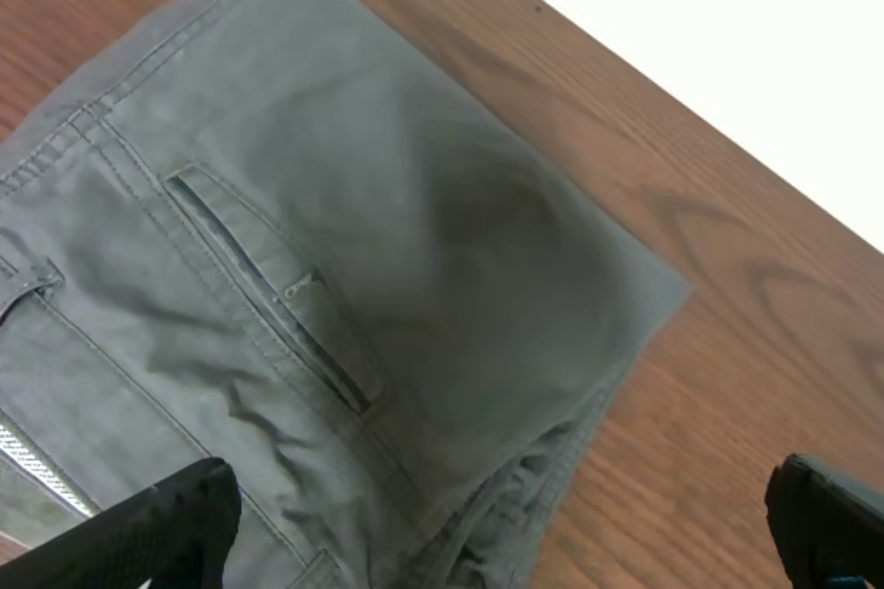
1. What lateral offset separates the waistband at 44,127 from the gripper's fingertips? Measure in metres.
0.19 m to the left.
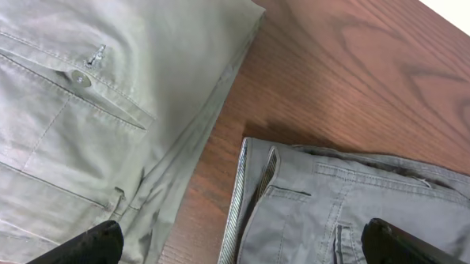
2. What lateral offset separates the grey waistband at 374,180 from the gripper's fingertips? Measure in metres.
0.15 m to the right.
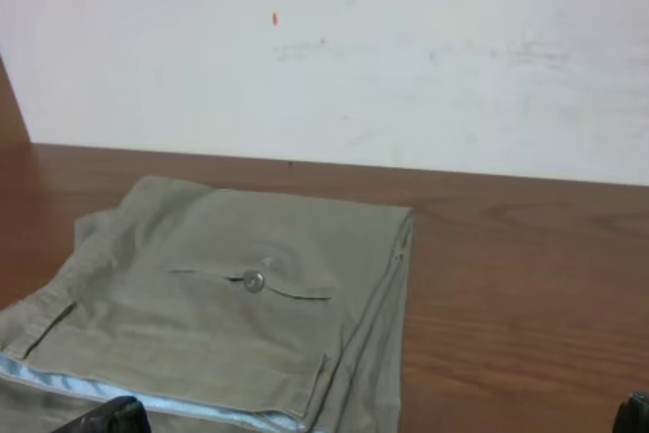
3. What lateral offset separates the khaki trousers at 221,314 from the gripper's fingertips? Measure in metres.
0.11 m to the left.
